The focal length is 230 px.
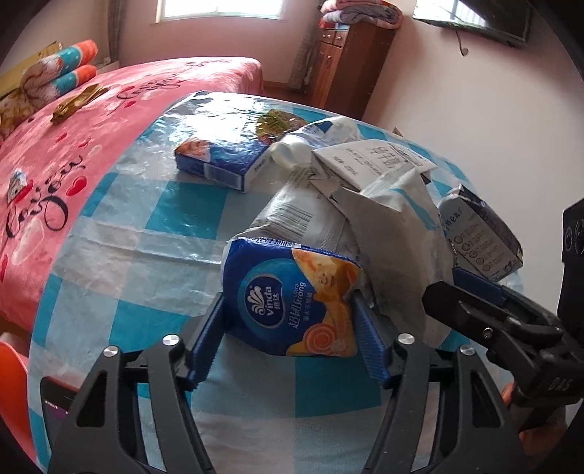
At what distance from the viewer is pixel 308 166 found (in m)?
0.170

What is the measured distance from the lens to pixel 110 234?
128mm

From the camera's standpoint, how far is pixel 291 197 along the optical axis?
157 millimetres

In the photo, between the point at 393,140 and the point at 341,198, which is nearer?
the point at 341,198

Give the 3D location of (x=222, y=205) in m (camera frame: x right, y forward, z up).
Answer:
(-0.052, 0.169, 0.025)

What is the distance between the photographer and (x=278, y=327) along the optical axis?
10.4 centimetres

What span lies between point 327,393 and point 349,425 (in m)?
0.027

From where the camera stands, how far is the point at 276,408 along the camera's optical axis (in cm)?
9.5

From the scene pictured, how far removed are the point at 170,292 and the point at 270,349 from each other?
6.9 centimetres

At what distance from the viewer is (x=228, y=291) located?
10.8 centimetres

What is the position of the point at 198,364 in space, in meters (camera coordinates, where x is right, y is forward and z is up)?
(-0.033, 0.067, -0.046)

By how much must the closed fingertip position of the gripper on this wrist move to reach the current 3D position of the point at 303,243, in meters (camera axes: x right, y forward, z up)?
(0.009, 0.003, 0.031)

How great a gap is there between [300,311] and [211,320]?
4.1 centimetres

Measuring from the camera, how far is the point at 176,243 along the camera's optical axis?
14.0 centimetres

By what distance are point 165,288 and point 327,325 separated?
97 millimetres

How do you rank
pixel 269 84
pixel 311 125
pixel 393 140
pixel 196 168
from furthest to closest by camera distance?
pixel 269 84 > pixel 393 140 > pixel 311 125 > pixel 196 168

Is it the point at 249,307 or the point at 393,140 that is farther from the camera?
the point at 393,140

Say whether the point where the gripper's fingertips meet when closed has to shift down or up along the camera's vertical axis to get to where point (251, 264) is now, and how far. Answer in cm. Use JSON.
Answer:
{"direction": "up", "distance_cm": 2.2}

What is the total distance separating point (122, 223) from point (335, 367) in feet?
0.590

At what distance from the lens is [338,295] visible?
104 millimetres

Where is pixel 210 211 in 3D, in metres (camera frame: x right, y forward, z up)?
(-0.059, 0.163, 0.020)

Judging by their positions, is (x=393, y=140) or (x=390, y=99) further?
(x=390, y=99)

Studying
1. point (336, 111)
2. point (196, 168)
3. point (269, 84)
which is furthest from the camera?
point (269, 84)

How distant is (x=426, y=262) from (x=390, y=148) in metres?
0.113

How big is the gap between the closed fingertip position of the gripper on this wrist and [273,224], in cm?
4.5

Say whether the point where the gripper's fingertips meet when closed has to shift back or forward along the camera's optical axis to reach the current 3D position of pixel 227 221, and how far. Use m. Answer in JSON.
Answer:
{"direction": "forward", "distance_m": 0.030}

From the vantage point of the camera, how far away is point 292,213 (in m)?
0.146
